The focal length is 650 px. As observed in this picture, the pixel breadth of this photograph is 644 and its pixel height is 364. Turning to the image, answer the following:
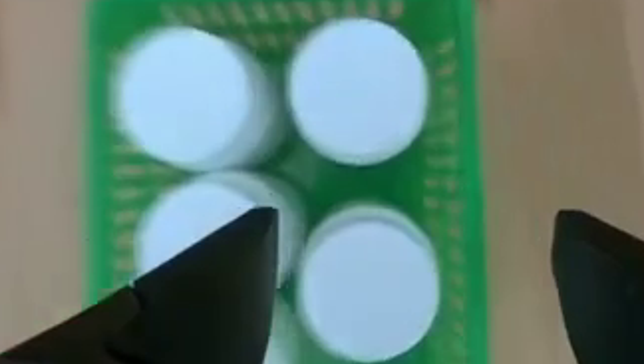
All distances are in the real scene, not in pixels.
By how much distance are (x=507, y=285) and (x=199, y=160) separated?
126 millimetres

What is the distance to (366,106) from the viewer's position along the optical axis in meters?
0.166

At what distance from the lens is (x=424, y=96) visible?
167 millimetres

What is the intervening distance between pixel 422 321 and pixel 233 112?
73 millimetres

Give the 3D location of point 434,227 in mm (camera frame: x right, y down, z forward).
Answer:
(39, 16, 226)

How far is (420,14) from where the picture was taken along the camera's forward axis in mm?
196

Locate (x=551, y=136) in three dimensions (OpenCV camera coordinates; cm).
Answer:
(8.4, -1.7, 23.3)

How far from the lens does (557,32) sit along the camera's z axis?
0.232 meters

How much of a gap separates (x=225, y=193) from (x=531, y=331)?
0.130m

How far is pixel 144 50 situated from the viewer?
0.553 ft

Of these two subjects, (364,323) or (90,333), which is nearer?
(90,333)

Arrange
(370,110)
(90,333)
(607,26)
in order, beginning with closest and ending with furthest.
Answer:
(90,333) → (370,110) → (607,26)

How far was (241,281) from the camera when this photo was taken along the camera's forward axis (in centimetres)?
8.3

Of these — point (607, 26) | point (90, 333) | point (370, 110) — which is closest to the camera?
point (90, 333)

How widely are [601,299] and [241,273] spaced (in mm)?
49

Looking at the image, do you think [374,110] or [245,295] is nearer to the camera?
[245,295]

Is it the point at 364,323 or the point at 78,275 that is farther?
the point at 78,275

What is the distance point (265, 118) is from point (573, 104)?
12.0cm

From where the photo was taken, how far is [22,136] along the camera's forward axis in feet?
0.817

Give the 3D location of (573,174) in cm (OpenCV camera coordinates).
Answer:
(9.2, -0.3, 23.2)

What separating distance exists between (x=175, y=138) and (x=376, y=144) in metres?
0.053

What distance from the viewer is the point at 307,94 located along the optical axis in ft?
0.547

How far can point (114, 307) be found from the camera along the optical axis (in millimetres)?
73
